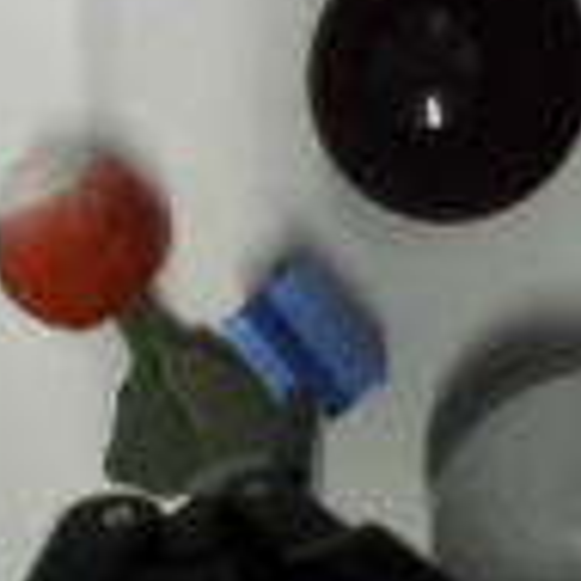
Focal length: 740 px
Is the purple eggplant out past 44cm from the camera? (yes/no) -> Not in view
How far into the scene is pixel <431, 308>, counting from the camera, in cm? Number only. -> 39.2
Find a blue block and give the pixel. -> <302, 339>
